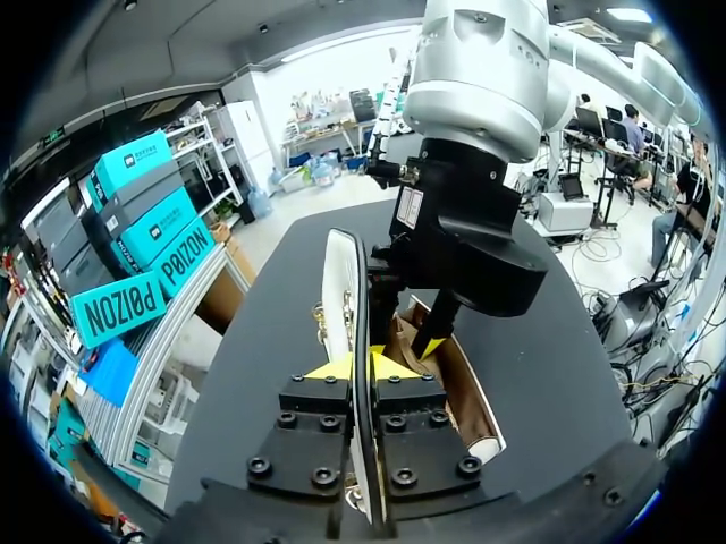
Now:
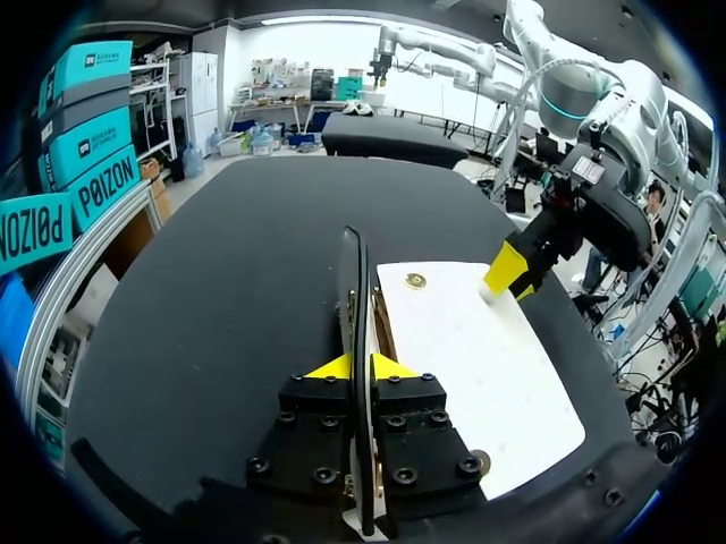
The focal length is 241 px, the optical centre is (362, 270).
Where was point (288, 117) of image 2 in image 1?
[341, 142]
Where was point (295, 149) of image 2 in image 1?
[355, 172]
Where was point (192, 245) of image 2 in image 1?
[273, 312]
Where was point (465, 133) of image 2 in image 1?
hidden
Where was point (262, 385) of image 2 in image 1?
hidden
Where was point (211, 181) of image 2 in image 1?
[279, 246]
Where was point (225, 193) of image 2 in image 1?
[292, 258]
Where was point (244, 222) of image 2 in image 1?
[310, 288]
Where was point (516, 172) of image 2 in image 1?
[569, 152]
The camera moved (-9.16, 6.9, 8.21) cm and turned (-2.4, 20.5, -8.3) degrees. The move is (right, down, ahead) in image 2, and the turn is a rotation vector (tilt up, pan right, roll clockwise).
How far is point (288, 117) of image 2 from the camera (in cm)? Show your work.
Match in image 1: (341, 142)
Lens distortion: too large to triangulate
Depth by eye ≈ 353.5 cm
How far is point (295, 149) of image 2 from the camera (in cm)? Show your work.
Match in image 1: (355, 172)
Lens distortion: too large to triangulate
Depth by eye ≈ 338.7 cm
